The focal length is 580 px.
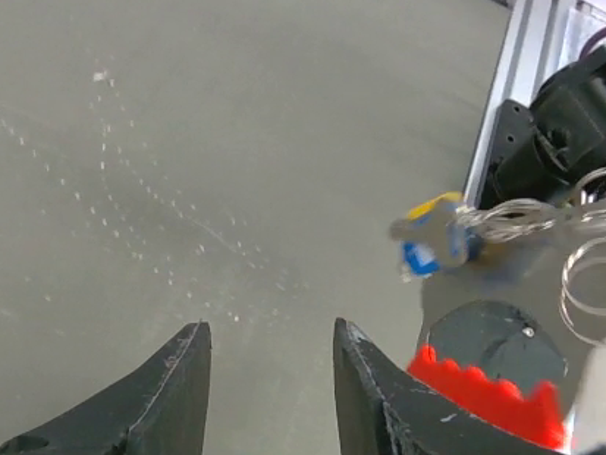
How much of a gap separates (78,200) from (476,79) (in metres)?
0.397

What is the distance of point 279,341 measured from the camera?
1.299ft

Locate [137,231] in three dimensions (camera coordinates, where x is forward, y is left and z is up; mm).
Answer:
(400, 118, -3)

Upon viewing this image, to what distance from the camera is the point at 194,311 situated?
1.267 feet

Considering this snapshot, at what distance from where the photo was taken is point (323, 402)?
1.266 ft

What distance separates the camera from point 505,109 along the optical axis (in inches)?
21.99

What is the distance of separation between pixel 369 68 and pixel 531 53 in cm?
19.9

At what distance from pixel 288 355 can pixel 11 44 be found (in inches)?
12.57

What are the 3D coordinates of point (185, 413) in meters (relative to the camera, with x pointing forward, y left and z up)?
(0.104, 0.022, -0.035)

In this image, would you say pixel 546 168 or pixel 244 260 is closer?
pixel 244 260

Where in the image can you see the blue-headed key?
(432,239)

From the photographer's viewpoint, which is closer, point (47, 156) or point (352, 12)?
point (47, 156)

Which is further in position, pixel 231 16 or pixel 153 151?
pixel 231 16

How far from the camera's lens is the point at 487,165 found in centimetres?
51.9

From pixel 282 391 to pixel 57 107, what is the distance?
0.266m

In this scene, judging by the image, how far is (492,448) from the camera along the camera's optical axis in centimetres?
7.1

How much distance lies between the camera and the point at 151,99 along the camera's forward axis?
45.4 centimetres

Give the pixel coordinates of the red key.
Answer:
(493, 394)

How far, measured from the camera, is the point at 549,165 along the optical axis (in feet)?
1.480
